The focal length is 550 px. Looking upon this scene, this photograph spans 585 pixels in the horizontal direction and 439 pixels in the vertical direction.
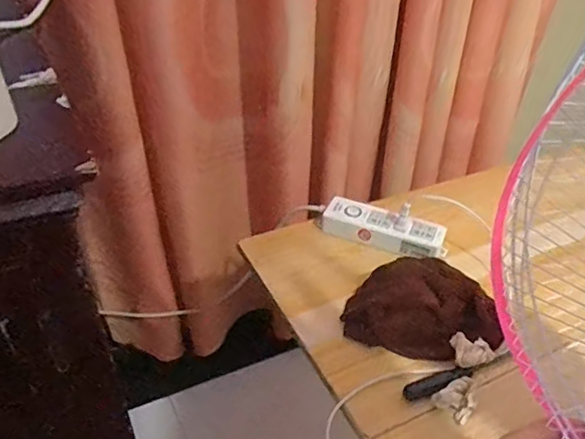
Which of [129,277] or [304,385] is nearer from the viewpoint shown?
[129,277]

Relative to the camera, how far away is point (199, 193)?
3.393 ft

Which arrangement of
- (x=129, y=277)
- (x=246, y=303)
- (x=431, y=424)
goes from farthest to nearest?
(x=246, y=303) → (x=129, y=277) → (x=431, y=424)

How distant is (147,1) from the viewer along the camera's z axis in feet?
2.61

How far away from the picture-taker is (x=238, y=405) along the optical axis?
1.26 metres

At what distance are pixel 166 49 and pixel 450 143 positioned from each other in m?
0.55

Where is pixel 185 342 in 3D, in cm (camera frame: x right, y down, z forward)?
(-22.9, 26.6, 116.6)

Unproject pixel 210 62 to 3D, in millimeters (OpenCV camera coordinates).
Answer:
(-130, -247, 927)

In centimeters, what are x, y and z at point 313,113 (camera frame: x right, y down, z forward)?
(3.9, -17.8, 96.5)

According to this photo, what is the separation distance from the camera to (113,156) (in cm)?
85.0

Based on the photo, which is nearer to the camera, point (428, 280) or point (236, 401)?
point (428, 280)

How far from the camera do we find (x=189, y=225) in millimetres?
1056

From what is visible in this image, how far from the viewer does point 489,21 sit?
97.2 centimetres

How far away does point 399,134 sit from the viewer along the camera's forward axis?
3.404 feet

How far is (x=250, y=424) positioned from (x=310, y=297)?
0.69 m

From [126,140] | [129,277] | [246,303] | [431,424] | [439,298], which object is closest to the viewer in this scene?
[431,424]

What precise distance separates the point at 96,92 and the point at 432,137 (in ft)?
1.97

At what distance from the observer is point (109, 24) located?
0.76 metres

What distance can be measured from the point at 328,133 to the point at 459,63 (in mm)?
262

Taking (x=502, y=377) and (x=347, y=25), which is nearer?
(x=502, y=377)

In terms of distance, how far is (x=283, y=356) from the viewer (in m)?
1.28

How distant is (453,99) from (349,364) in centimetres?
61.9

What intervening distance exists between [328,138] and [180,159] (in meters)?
0.26
